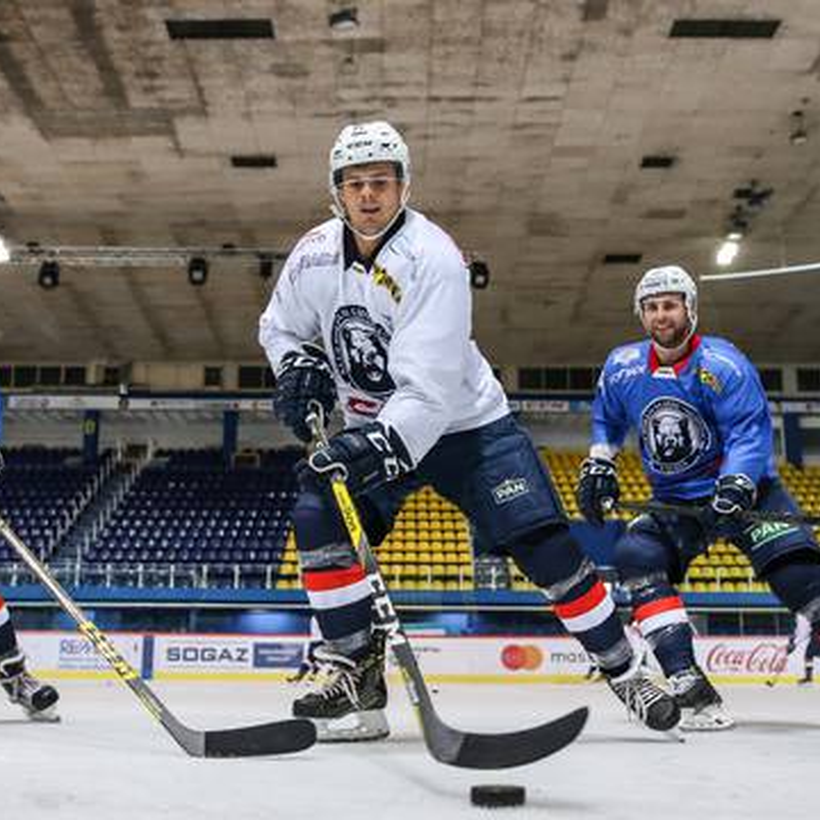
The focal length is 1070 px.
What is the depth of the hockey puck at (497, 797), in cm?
198.8
